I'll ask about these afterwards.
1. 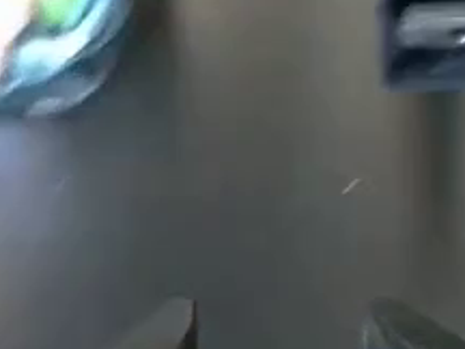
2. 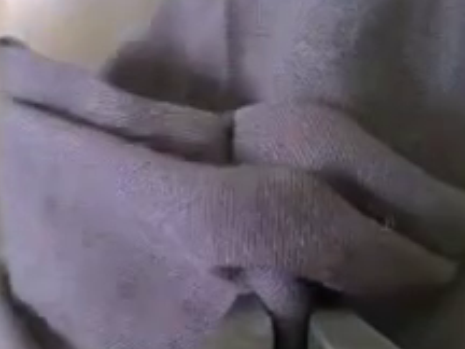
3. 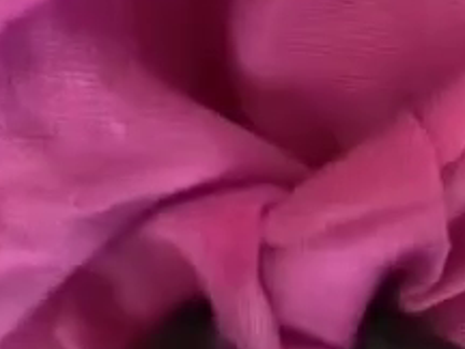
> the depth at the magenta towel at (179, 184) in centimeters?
9.3 cm
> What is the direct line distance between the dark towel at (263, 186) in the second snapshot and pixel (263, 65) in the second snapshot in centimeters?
3.7 cm
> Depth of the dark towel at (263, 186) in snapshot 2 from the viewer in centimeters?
10.9 cm
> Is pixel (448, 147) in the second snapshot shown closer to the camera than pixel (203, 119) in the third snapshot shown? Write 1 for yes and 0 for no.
0
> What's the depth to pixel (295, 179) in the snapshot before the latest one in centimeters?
11.1 cm
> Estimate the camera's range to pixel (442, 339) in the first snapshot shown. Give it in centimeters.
8.9 cm
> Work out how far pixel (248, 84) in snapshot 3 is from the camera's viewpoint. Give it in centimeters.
9.5 cm
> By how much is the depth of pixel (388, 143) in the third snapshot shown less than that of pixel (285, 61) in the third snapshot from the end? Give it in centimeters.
35.4 cm
